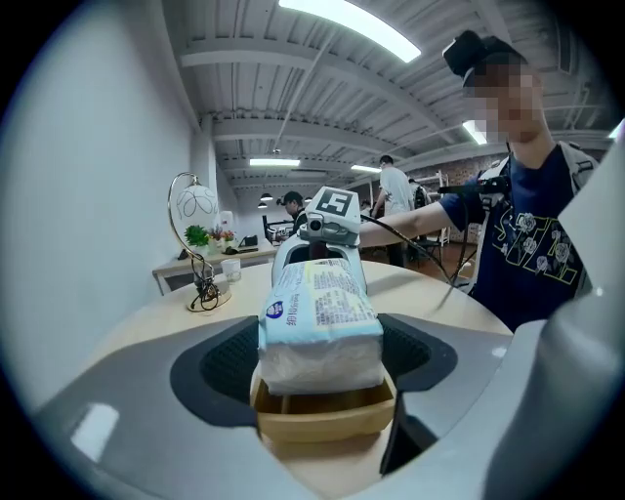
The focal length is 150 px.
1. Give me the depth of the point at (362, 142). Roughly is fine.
2.9 m.
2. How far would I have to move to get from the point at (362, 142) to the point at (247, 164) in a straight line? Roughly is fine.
3.1 m.
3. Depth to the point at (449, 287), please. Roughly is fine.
0.3 m.
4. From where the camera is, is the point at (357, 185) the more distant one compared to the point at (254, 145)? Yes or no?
Yes.
